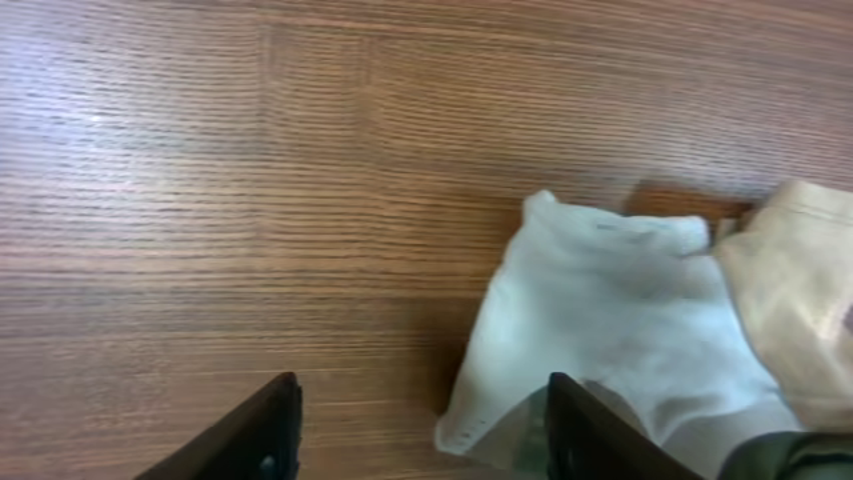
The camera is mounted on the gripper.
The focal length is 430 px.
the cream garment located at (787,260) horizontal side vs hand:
Right.
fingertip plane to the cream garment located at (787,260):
8.7 cm.
